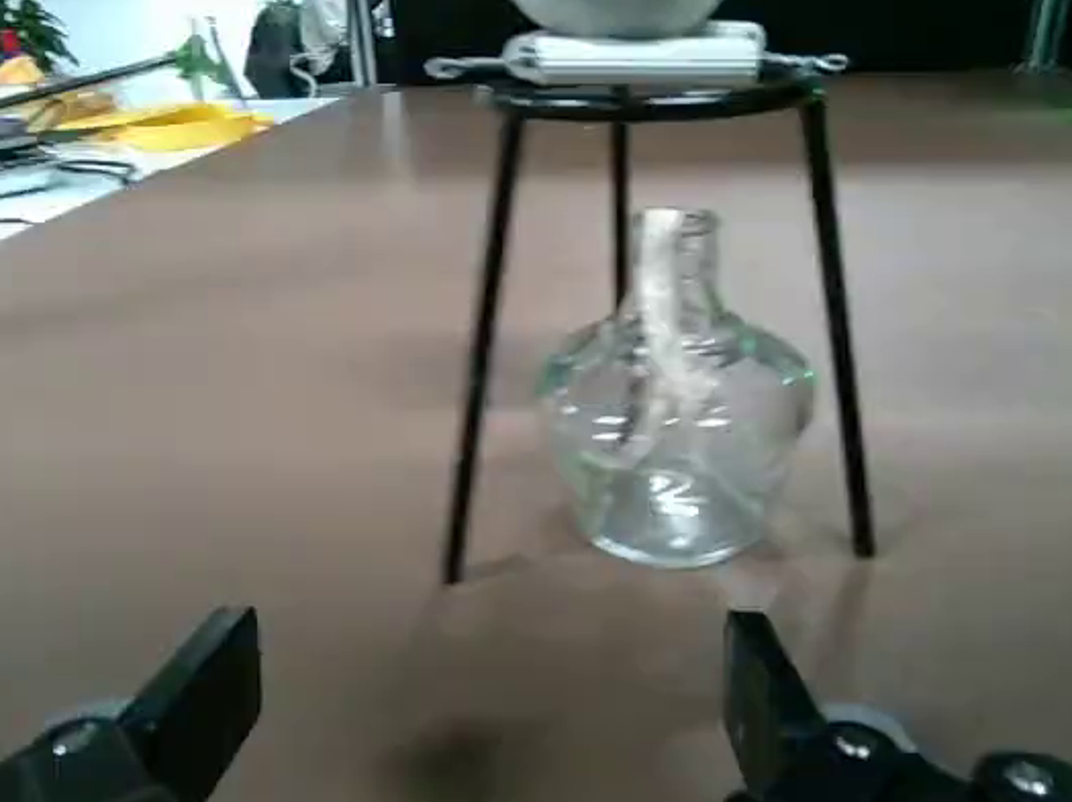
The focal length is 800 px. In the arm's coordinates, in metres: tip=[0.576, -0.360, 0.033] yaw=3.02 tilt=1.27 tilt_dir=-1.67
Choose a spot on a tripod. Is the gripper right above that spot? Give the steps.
Tripod: pixel (827, 252)
Where the gripper would land: (509, 740)
Error right in the image ≈ 0.083 m
Error up in the image ≈ 0.073 m
Image right, in the arm's axes = (cos(yaw), sin(yaw)) = (cos(3.02), sin(3.02)) = (-0.993, 0.121)
Image up, in the arm's axes = (-sin(yaw), cos(yaw)) = (-0.121, -0.993)
Move = error right * image right + error up * image up = 0.083 * (-0.993, 0.121) + 0.073 * (-0.121, -0.993) = (-0.091, -0.062) m
Goal = tip + move = (0.576, -0.360) + (-0.091, -0.062) = (0.485, -0.422) m
Distance to move = sqrt((-0.091)^2 + (-0.062)^2) = 0.110 m
Lined up (within 0.02 m)? 0.110 >= 0.02, so no
